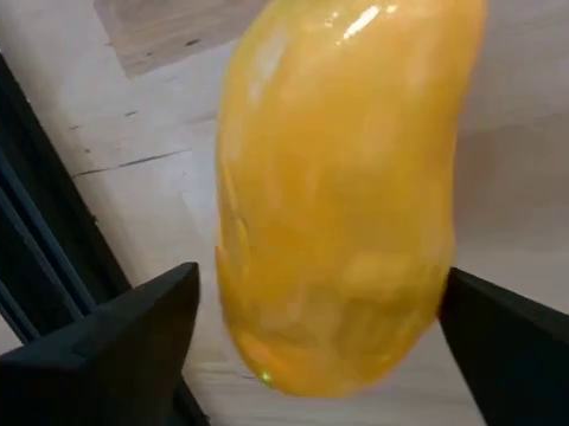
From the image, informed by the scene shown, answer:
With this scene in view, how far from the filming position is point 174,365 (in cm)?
8.9

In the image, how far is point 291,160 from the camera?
77 mm

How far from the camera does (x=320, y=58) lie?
7.1 cm

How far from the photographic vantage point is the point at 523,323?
72 millimetres

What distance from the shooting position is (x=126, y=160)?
163 mm

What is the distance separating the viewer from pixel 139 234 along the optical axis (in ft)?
0.596

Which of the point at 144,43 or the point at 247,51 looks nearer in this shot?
the point at 247,51

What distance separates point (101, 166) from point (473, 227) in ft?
0.500

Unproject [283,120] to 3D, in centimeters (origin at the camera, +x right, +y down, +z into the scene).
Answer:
(0.0, -1.8, 7.5)

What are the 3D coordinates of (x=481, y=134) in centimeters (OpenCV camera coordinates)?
(6.0, -2.4, 11.4)

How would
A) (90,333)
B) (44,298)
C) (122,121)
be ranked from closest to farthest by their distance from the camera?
1. (90,333)
2. (122,121)
3. (44,298)

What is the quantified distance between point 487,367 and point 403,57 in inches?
2.66

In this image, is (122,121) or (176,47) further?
(122,121)

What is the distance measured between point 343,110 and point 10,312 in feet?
0.762

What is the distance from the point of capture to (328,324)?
0.085 metres

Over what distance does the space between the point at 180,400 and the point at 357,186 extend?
193 mm

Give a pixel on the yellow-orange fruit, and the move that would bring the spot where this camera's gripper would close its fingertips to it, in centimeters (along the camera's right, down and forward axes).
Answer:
(311,343), offset (-0.5, 1.0, -2.2)

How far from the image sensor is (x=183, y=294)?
91 mm
